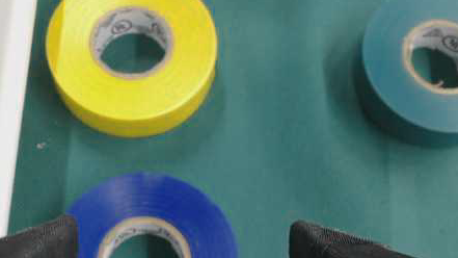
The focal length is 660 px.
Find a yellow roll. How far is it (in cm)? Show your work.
Position in the image: (115, 4)
Opposite edges: (47, 53), (216, 53)
Size in pixels = 216 - 47 = 169 px
Actual size ≈ 7.3 cm
Distance from the camera = focal length * actual size / size in pixels = 660 * 7.3 / 169 = 28.5 cm
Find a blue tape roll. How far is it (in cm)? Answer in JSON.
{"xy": [125, 207], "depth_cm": 26.6}
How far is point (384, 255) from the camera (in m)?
0.11
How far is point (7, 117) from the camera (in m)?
0.25
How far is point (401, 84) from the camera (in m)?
0.29
